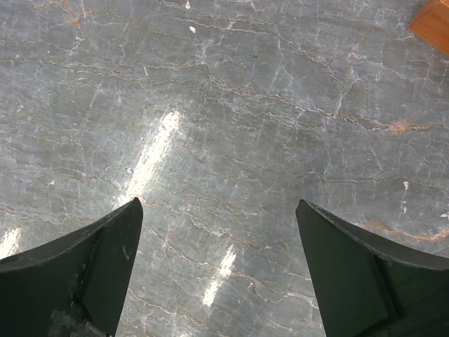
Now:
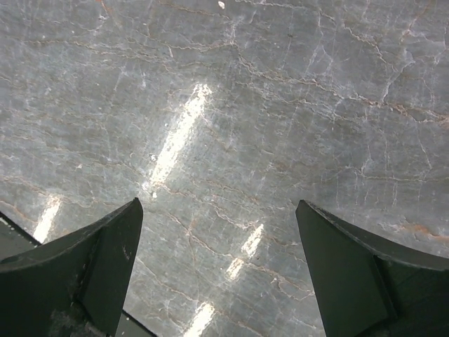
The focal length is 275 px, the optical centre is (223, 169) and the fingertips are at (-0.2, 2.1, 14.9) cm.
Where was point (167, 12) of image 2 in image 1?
[142, 35]
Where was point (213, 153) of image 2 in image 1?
[188, 164]
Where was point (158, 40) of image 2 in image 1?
[134, 60]
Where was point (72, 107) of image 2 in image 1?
[46, 123]
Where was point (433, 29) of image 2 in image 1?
[372, 52]
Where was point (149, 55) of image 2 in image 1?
[125, 74]
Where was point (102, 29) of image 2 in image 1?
[78, 49]
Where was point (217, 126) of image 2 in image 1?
[191, 139]
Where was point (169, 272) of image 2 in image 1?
[146, 285]
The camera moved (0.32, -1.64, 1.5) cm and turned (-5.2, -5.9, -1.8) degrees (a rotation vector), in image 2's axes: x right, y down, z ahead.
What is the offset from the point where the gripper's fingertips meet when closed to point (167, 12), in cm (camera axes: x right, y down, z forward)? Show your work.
In image 1: (142, 35)
Lens distortion: small
Without the rotation = (142, 35) rotated by (5.2, 5.9, 1.8) degrees = (173, 4)
Disparity in y = 4 − 12 = -8 px, too small to triangulate
Depth by eye ≈ 27.1 cm
Right of the camera = (x − centre x) × depth / focal length = (167 − 223) × 27.1 / 275 = -5.5 cm
Down from the camera = (y − centre y) × depth / focal length = (12 − 169) × 27.1 / 275 = -15.5 cm
From the fingertips = (right, down, depth) − fingertips = (-5.5, -15.5, 27.1) − (-0.2, 2.1, 14.9) = (-5.3, -17.6, 12.2) cm
Between the fingers? no
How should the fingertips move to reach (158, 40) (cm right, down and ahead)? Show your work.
In image 1: (134, 60)
Lens distortion: small
Without the rotation = (134, 60) rotated by (5.2, 5.9, 1.8) degrees = (165, 31)
Disparity in y = 31 − 40 = -9 px, too small to triangulate
Depth by eye ≈ 27.7 cm
Right of the camera = (x − centre x) × depth / focal length = (158 − 223) × 27.7 / 275 = -6.5 cm
Down from the camera = (y − centre y) × depth / focal length = (40 − 169) × 27.7 / 275 = -13.0 cm
From the fingertips = (right, down, depth) − fingertips = (-6.5, -13.0, 27.7) − (-0.2, 2.1, 14.9) = (-6.3, -15.1, 12.8) cm
Between the fingers? no
